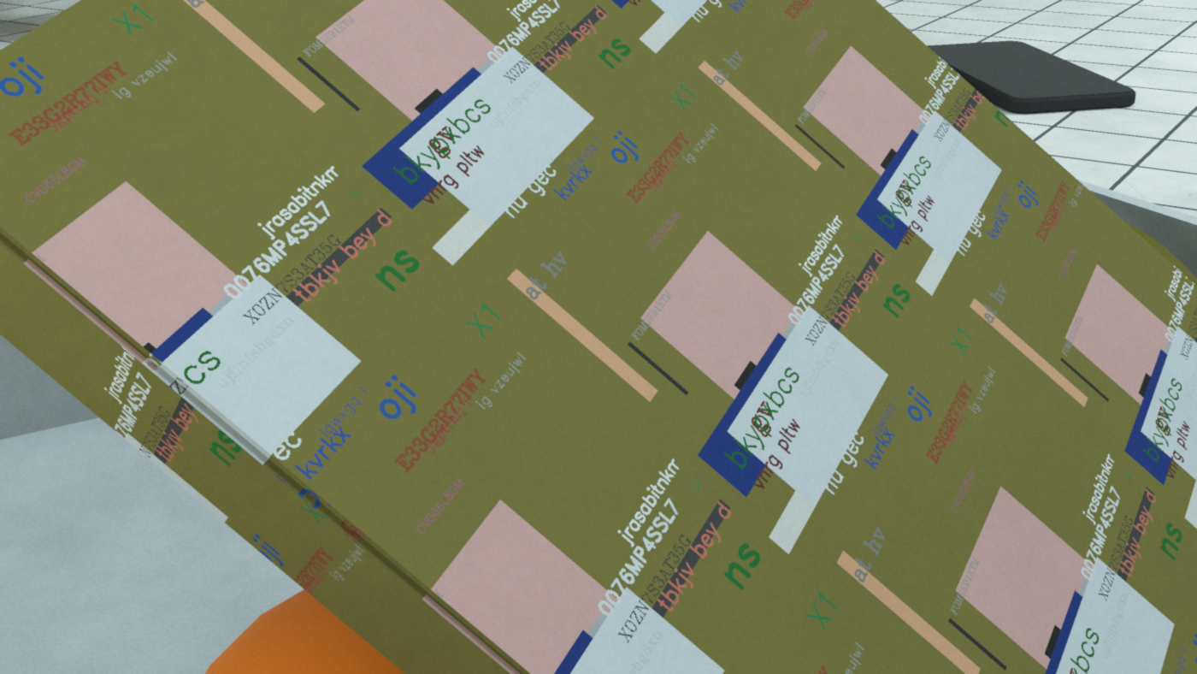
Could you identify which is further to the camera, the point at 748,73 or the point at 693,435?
the point at 748,73

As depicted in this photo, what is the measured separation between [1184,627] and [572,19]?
4.80 inches

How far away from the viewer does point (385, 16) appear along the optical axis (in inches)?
6.98

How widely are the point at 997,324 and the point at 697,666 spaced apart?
0.081m

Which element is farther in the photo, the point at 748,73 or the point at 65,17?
the point at 748,73

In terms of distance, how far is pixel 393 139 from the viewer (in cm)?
16.9

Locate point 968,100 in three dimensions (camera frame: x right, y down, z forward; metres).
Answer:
(0.062, -0.040, 0.228)

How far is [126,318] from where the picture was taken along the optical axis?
0.141m

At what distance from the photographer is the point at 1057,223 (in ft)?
0.732

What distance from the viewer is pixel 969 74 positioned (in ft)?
2.481

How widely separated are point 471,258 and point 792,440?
0.155 feet

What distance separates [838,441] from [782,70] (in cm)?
6.3

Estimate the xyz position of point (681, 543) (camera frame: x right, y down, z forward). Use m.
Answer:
(0.010, 0.024, 0.160)

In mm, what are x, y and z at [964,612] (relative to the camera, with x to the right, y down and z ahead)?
(47, 35, 175)

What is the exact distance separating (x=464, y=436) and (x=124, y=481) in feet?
0.779

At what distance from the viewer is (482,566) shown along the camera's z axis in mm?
147

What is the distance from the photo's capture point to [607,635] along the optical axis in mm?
150

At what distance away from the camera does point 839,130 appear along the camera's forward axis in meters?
0.209

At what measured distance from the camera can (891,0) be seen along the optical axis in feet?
3.387

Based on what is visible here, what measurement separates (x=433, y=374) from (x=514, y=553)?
0.023 metres
